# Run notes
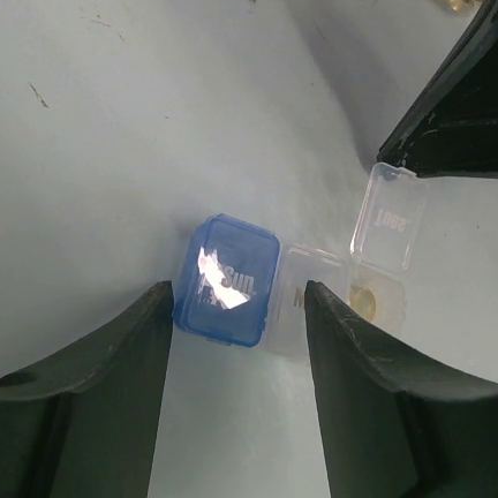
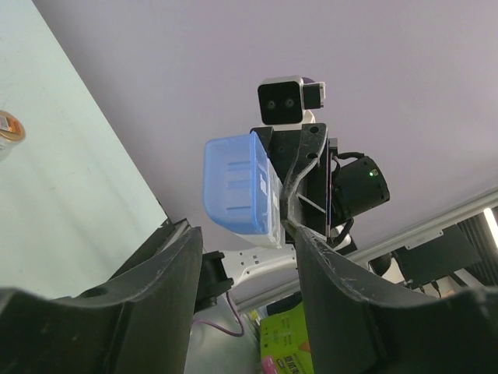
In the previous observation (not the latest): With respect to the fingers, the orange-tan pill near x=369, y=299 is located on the right.
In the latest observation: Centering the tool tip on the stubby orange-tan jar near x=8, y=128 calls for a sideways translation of 25 cm left.
